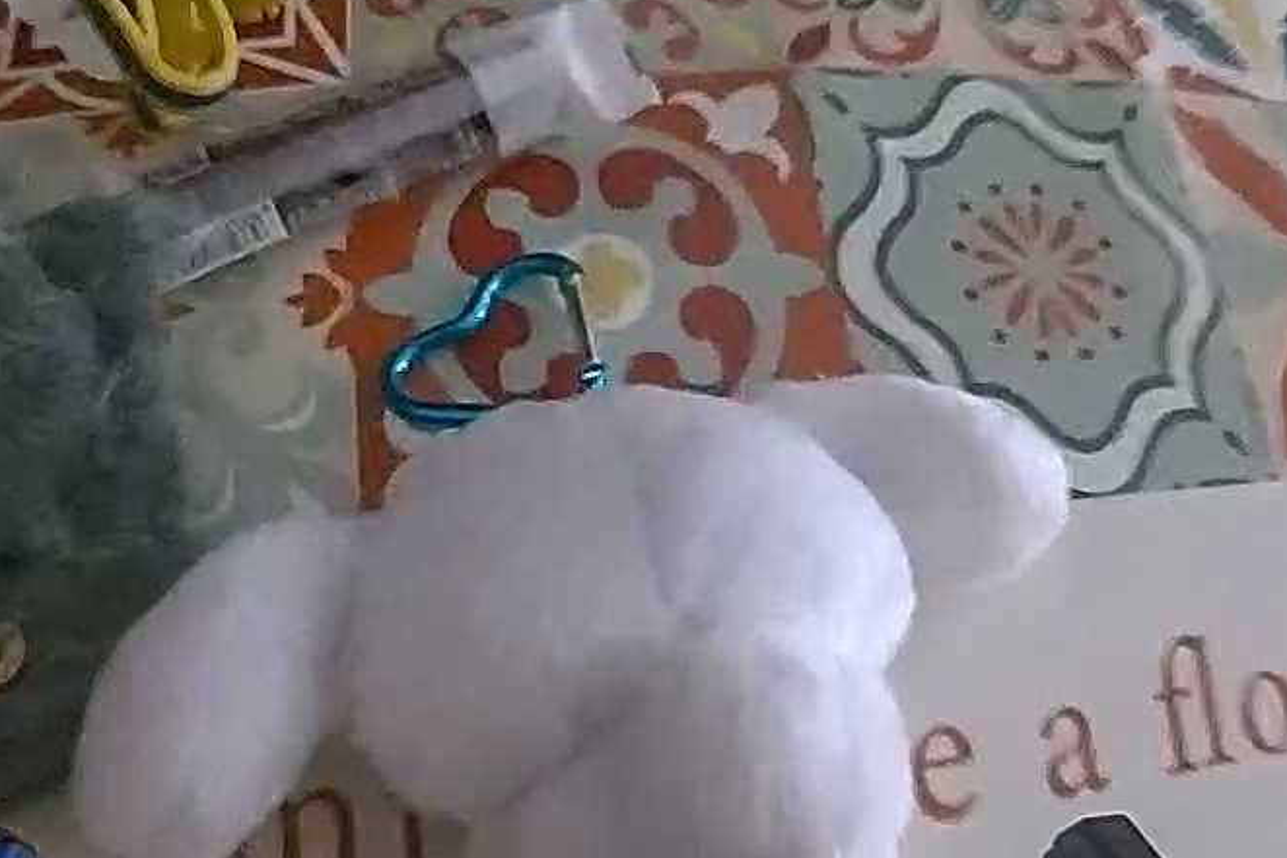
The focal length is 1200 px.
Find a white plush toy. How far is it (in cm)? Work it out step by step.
Pixel: (613, 635)
Edges: (262, 527), (906, 759)
Size in pixels = sqrt((906 - 262)**2 + (759 - 527)**2) = 685 px
Physical size ~ 9.1 cm
Depth = focal length * physical size / size in pixels = 1200 * 9.1 / 685 = 15.9 cm
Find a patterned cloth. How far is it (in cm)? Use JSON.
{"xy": [1217, 98], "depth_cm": 25.1}
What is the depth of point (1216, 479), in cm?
21.6
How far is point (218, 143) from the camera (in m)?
0.215
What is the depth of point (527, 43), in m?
0.223
